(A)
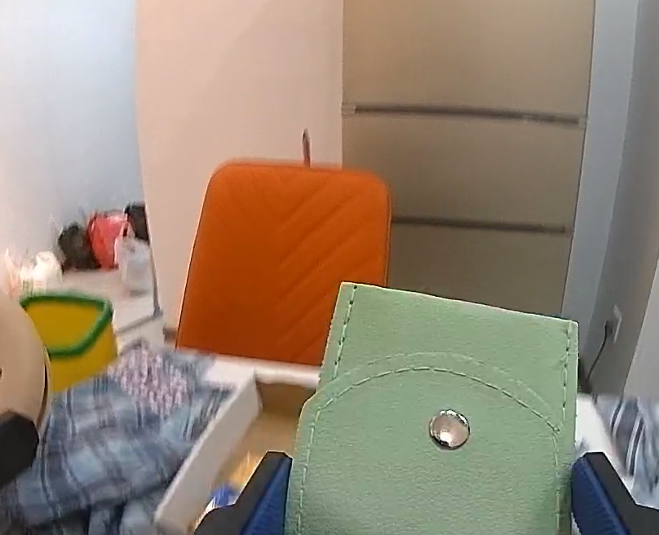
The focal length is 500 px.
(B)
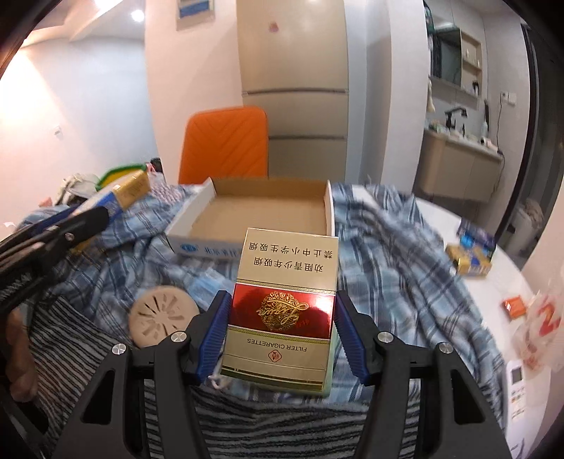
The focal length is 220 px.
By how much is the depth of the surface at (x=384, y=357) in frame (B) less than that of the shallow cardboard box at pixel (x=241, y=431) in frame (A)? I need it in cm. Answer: 37.1
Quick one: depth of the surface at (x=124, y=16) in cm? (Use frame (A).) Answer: 297.8
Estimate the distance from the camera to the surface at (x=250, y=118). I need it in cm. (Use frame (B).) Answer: 59.1
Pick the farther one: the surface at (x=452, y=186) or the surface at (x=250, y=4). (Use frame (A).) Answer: surface at (x=250, y=4)
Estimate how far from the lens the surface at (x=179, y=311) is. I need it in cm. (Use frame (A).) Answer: 204.5
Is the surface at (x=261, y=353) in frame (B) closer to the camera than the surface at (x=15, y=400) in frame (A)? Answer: yes
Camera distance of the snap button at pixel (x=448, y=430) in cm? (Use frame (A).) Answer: 10.8
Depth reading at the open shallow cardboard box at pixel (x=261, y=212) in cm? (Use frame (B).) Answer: 39.0
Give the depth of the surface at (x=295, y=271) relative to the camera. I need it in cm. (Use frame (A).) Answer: 73.8
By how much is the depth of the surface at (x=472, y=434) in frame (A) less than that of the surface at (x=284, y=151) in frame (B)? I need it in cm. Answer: 94.3
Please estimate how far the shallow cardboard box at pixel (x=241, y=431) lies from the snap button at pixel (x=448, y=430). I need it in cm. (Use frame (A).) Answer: 36.1
